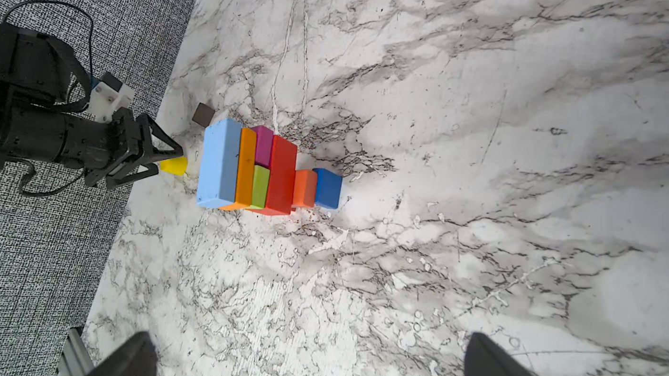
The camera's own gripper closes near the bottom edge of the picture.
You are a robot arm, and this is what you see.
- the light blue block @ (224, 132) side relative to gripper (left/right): left
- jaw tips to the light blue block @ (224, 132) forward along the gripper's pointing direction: 16.3 centimeters
